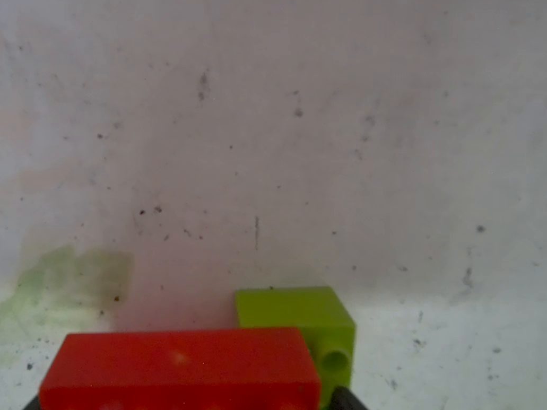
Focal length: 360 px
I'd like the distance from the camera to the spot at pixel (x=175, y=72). 94 mm, roughly.
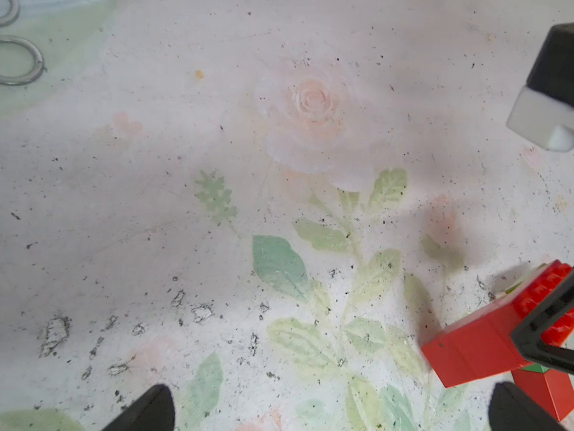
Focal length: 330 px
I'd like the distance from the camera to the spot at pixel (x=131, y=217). 209 mm, roughly.
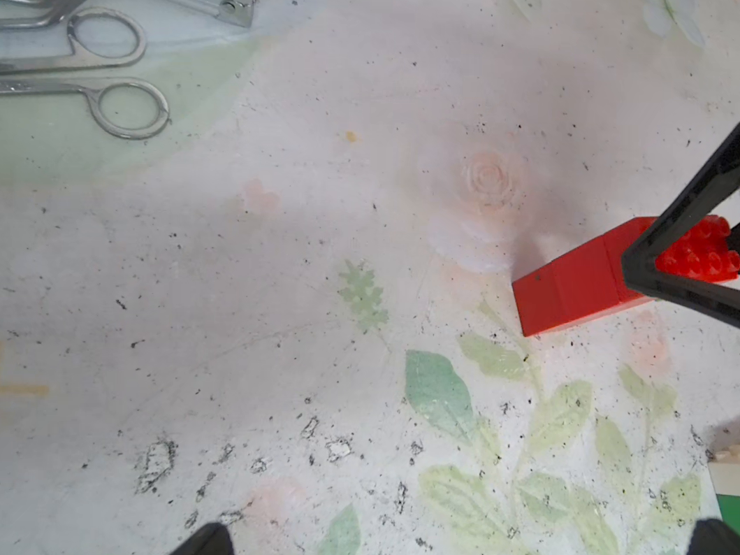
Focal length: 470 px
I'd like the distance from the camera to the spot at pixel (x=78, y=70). 235 mm, roughly.
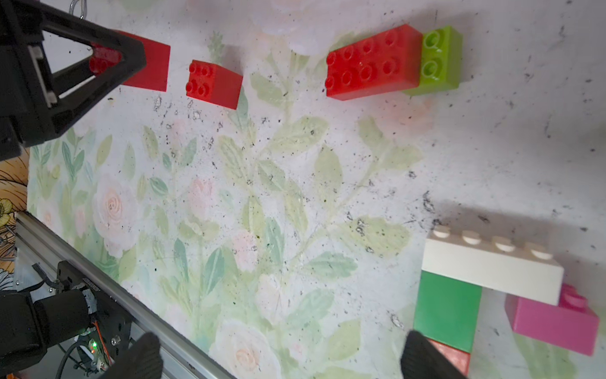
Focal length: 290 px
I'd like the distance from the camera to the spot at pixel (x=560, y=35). 177 mm, roughly.
